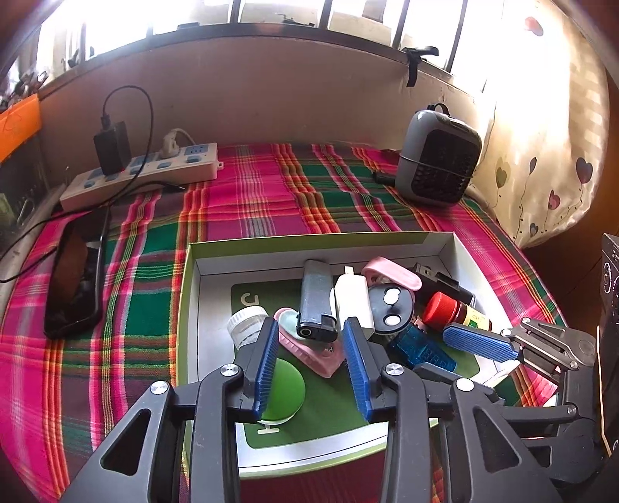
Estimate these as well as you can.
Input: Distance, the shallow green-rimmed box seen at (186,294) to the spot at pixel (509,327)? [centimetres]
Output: 25
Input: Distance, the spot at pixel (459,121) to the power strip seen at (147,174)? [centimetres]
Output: 41
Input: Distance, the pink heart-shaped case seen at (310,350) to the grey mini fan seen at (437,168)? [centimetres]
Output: 27
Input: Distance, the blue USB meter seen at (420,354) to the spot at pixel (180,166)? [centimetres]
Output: 32
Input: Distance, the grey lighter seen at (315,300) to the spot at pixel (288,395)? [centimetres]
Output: 6
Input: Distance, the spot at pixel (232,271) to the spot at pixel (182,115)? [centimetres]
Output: 30
